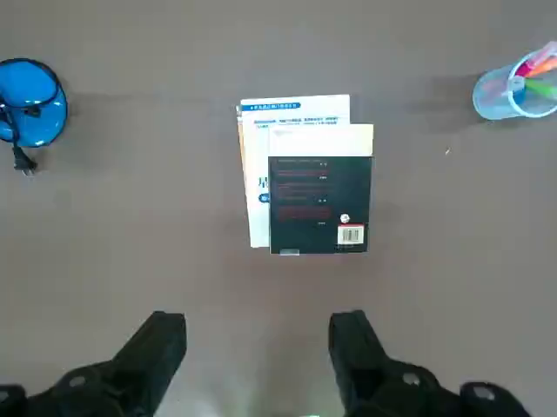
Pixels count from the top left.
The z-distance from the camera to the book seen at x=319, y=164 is twenty-one inches.
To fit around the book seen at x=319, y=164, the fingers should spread six inches.
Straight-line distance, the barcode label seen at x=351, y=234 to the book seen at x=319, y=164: five inches.
